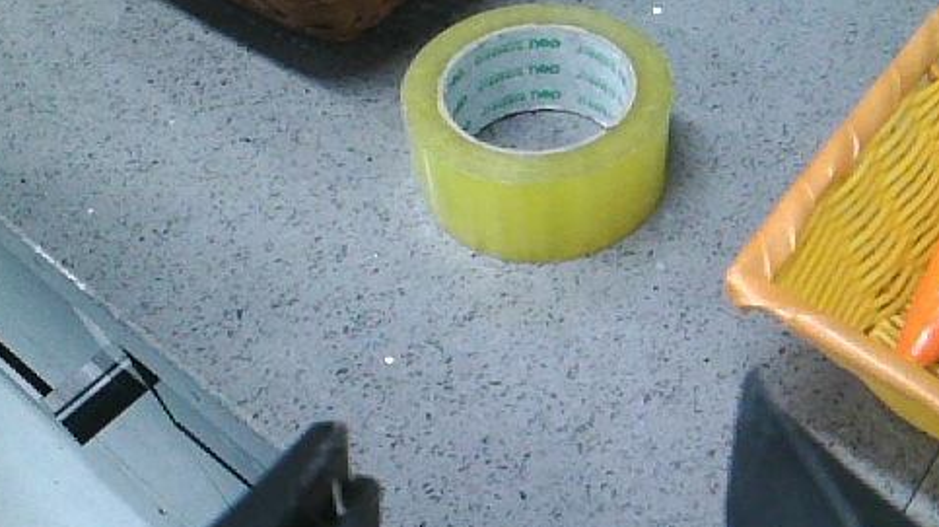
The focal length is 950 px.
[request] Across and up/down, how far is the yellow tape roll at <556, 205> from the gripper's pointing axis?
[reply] right by 0.7 cm, then down by 5.2 cm
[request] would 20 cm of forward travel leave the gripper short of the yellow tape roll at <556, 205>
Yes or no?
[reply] yes
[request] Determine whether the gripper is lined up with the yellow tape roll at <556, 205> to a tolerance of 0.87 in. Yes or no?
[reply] no
